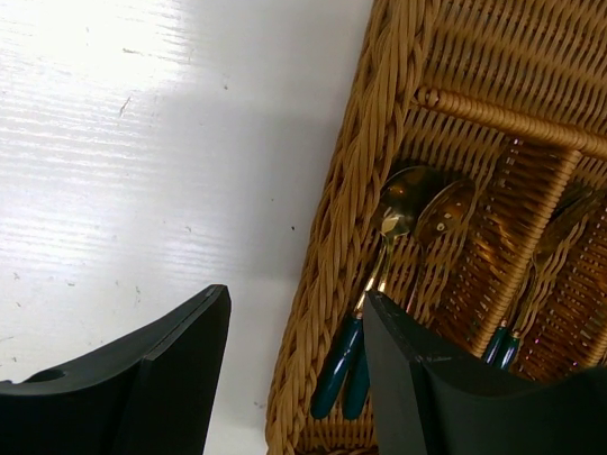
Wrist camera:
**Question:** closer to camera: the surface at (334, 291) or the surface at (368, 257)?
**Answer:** The surface at (334, 291) sits closer.

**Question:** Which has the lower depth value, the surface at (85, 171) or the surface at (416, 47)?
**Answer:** That would be the surface at (416, 47).

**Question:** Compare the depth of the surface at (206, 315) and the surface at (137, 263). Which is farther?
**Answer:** The surface at (137, 263) sits farther back.

